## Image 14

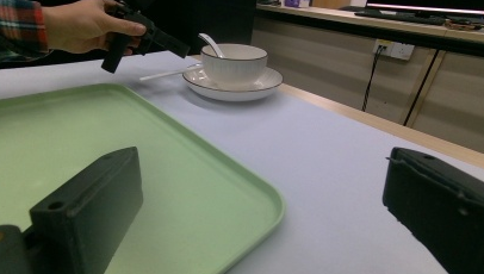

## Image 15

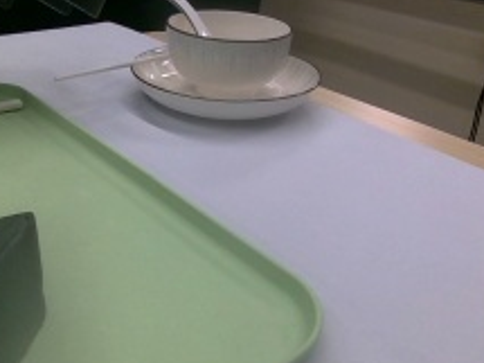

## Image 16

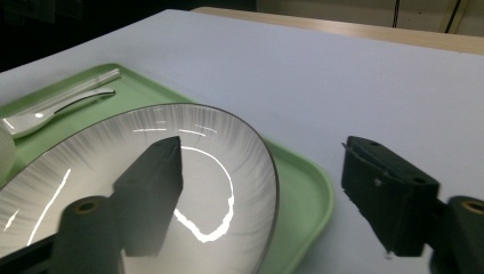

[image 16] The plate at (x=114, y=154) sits 20.7 cm from the camera.
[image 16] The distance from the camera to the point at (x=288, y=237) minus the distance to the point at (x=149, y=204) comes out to 7.7 cm.
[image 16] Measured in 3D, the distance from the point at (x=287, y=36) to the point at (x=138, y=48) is 25.5 cm.
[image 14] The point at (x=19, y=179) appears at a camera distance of 23.7 cm.
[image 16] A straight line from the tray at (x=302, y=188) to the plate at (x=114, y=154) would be 15.4 cm long.
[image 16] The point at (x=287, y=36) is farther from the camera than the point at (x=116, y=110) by 8.5 cm.
